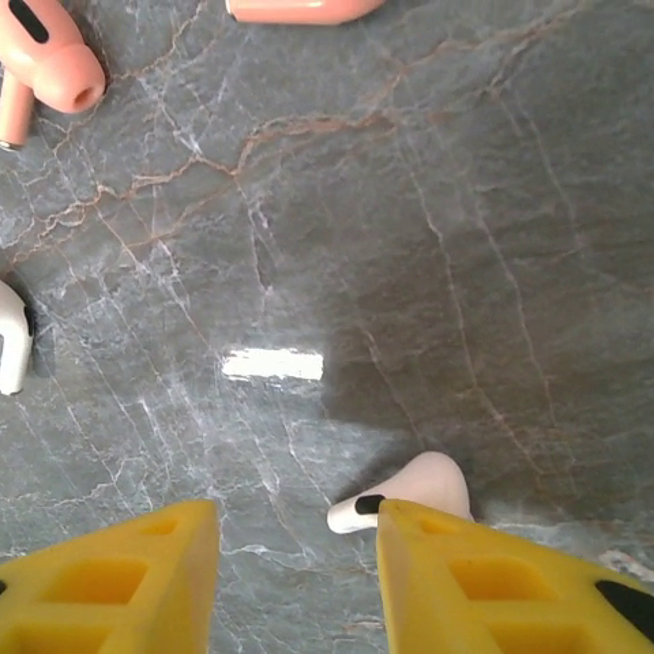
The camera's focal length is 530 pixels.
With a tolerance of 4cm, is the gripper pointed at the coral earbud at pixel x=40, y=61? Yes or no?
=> No
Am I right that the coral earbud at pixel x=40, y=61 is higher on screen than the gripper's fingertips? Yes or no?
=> Yes
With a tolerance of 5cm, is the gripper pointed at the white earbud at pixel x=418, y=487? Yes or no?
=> Yes
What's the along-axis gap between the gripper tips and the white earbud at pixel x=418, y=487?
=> Roughly 0.5cm
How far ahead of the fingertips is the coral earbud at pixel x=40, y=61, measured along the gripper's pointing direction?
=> Roughly 3.6cm
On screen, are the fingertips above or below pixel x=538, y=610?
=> Above
